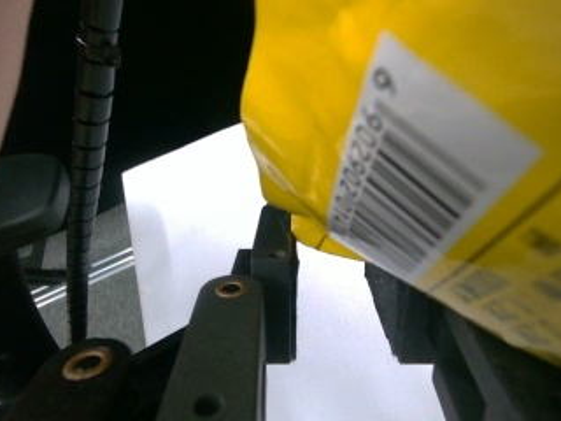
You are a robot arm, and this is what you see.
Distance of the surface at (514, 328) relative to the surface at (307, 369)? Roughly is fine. 177 mm
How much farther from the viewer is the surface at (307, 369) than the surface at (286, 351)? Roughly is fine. 130 mm
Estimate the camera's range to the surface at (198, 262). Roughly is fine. 287 mm
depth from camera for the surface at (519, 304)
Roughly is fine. 59 mm
